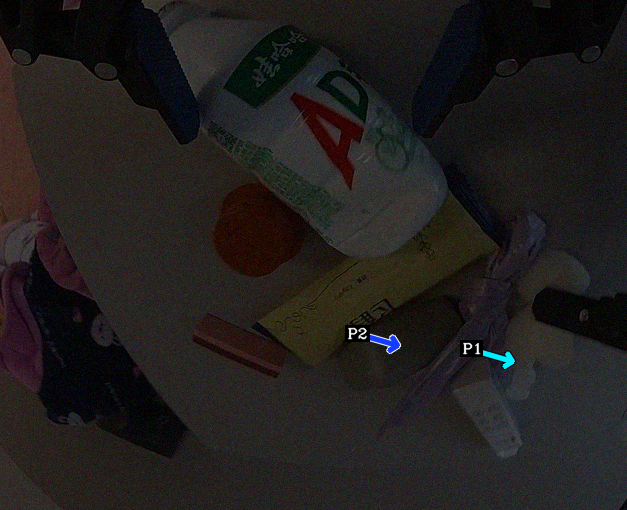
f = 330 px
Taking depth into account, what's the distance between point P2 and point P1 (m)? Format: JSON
{"value_m": 0.080}
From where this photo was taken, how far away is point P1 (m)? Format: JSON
{"value_m": 0.163}
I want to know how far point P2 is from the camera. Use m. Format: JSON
{"value_m": 0.158}
